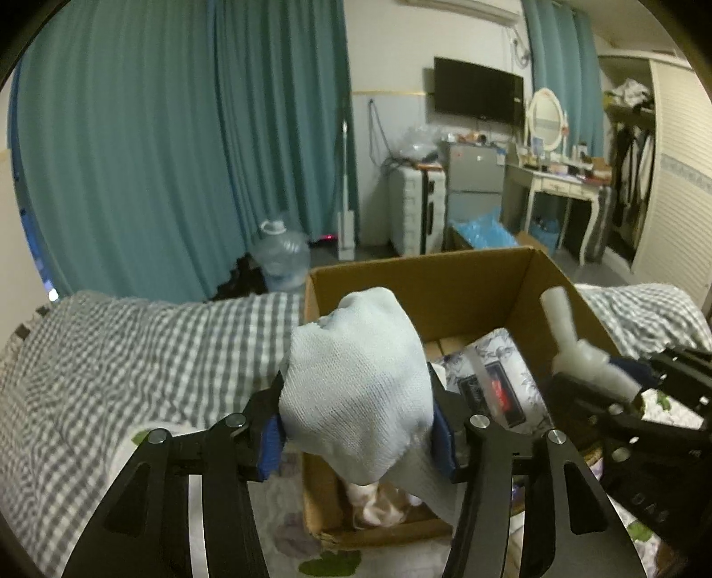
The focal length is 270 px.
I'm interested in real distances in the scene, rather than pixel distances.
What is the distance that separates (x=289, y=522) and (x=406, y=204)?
60.35 inches

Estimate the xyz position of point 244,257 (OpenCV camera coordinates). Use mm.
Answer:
(-750, -285, 1767)

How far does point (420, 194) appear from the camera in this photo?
1433mm

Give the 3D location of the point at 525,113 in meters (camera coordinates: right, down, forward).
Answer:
(1.237, -1.339, 1.345)

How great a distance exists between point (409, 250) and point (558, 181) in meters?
1.163

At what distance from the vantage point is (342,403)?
77mm

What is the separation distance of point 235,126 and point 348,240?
3.865ft

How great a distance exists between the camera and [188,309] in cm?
37.4

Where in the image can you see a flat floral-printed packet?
[490, 378]

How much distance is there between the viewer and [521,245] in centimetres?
135.0

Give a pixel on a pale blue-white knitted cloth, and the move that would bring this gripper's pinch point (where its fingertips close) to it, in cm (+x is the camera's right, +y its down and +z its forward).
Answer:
(356, 378), offset (0.1, -1.2, -5.3)

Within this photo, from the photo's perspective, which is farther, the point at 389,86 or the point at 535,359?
the point at 389,86

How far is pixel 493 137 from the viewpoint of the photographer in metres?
1.538

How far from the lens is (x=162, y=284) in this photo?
3.339 ft

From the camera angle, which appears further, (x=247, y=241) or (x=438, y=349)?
(x=247, y=241)

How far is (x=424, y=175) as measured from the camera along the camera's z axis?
4.489 feet

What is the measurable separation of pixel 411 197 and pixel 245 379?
55.49 inches

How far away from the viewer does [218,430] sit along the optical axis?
0.220 ft

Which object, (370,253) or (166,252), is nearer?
(166,252)
